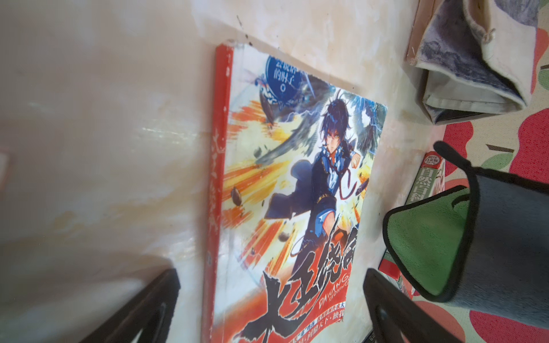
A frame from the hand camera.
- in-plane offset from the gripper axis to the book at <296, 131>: right by 0.6 in, then up by 2.2 in
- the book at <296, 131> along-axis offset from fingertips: 1.8 in
